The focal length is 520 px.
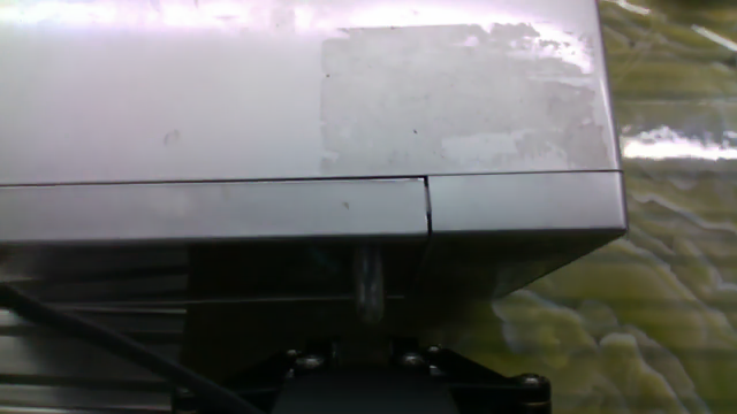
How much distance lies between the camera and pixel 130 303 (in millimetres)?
462

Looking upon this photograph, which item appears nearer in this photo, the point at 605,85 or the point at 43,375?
the point at 605,85

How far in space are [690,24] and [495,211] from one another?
46.4 centimetres

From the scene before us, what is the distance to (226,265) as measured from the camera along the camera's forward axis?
265 millimetres

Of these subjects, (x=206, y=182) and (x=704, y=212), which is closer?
(x=206, y=182)

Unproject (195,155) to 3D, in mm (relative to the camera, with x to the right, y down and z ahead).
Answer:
(-73, -19, 215)

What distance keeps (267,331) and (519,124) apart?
0.322 m

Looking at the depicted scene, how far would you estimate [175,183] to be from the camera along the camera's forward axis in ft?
0.696

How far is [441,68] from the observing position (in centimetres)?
22.1

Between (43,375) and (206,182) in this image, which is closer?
(206,182)

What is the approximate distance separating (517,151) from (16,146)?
0.207 m

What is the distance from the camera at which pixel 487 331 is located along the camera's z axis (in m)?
0.451

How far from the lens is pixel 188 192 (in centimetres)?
21.1

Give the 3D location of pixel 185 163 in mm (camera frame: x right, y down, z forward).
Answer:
(-76, -16, 214)

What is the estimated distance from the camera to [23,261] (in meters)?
0.250

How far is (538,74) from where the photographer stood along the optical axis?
0.720 feet

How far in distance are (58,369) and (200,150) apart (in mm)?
357

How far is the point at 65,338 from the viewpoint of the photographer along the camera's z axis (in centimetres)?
46.3

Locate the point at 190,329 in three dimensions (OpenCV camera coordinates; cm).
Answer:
(-16.0, 11.2, 46.1)

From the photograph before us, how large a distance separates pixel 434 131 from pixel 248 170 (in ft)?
0.257

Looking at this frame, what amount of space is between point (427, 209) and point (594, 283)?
0.315 metres
